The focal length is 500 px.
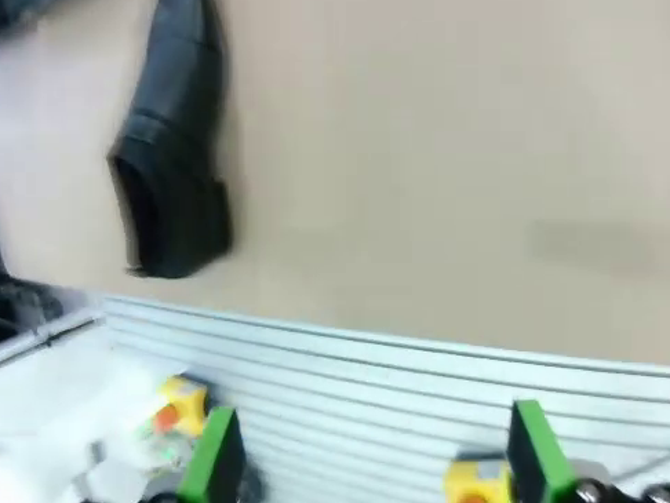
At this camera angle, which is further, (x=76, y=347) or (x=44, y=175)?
(x=76, y=347)

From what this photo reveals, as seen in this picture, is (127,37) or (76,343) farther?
(76,343)

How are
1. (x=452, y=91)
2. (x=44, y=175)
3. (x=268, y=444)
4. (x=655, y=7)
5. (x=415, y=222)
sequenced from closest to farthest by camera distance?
(x=655, y=7), (x=452, y=91), (x=415, y=222), (x=44, y=175), (x=268, y=444)

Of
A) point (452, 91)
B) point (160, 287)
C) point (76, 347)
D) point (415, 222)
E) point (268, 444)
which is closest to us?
point (452, 91)

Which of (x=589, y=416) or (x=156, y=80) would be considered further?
(x=589, y=416)

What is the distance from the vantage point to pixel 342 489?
696mm

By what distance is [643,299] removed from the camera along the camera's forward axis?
29.2 centimetres

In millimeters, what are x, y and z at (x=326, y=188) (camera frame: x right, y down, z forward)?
(-7, -51, 397)

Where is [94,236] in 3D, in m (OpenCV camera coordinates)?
(-0.313, -0.022, 0.599)

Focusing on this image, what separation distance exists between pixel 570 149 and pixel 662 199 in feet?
0.228

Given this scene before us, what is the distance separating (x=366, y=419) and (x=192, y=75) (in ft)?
1.533

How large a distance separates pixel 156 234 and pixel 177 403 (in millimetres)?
445

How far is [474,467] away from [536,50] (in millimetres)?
445

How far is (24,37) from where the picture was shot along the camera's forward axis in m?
0.581

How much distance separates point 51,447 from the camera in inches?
26.44

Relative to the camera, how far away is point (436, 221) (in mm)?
358

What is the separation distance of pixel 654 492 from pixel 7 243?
963mm

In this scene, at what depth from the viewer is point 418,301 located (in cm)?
38.5

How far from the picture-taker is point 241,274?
18.72 inches

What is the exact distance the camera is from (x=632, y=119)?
0.267 meters

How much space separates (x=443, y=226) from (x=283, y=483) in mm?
595

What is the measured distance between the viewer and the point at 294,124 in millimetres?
395

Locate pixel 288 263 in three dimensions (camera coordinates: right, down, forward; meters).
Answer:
(-0.041, 0.011, 0.440)
